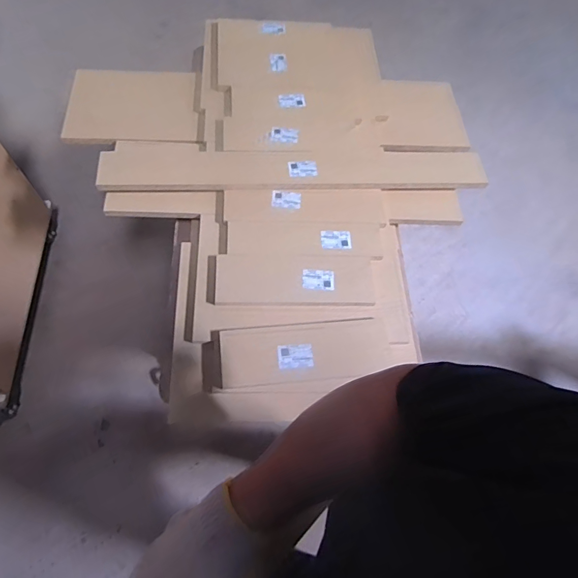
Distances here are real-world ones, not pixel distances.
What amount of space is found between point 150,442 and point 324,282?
2.648ft

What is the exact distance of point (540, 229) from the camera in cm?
151.2

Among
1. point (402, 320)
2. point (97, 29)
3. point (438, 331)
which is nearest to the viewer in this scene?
point (402, 320)

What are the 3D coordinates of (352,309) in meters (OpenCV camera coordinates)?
(0.113, 0.037, 0.726)

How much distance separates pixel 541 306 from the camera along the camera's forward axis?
1439 millimetres

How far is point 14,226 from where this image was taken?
1109 mm

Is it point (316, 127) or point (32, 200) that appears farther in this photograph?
point (32, 200)

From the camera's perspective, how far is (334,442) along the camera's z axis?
400mm

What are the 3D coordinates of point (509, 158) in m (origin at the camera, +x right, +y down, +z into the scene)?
(0.948, -0.562, 1.739)

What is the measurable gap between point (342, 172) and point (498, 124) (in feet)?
4.55

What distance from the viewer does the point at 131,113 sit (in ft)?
2.83

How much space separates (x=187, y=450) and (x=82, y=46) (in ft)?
6.30

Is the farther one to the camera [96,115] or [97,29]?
[97,29]

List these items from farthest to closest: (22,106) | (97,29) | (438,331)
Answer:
(97,29), (22,106), (438,331)

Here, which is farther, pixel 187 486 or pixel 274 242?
pixel 187 486

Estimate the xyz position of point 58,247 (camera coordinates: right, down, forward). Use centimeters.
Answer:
(-85.3, -15.3, 139.8)

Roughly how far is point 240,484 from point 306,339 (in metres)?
0.35

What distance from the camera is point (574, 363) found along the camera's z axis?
4.493ft

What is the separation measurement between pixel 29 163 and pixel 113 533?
4.735 feet

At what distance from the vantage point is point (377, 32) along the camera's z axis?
75.56 inches

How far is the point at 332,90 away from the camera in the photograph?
90.8 centimetres

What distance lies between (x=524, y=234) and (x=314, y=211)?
109.1cm

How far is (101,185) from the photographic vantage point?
74.0 cm
